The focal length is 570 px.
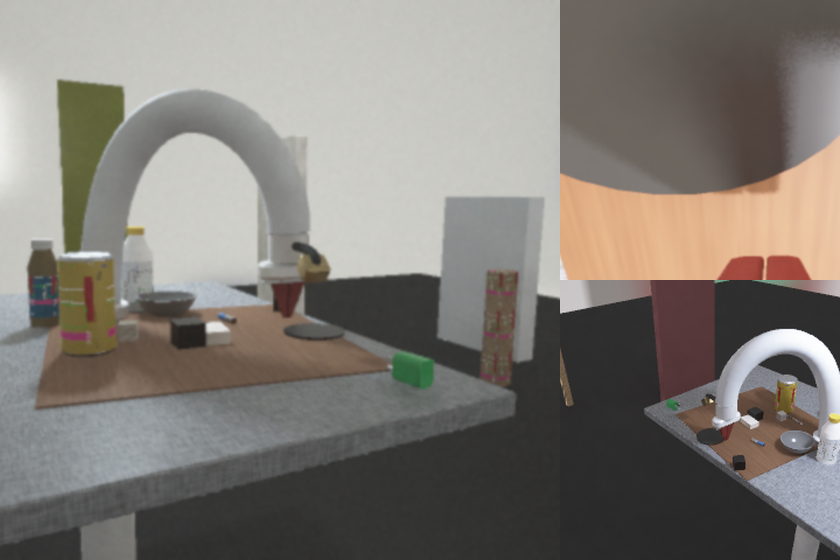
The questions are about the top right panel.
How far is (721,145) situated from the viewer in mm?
113

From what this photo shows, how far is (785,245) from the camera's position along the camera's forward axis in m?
0.135

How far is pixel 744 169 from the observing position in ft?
0.380

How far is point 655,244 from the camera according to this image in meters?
0.140

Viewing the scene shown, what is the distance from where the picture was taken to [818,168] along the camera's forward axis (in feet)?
0.388

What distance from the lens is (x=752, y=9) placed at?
0.093 meters

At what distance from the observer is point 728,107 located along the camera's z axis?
10.7 centimetres
